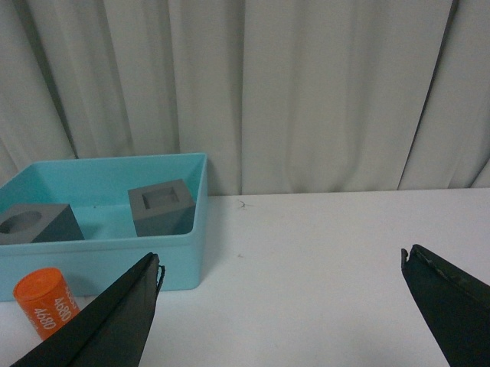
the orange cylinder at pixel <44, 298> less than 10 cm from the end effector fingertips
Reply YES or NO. NO
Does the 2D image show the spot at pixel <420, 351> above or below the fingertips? below
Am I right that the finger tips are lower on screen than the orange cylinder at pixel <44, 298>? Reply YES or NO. NO
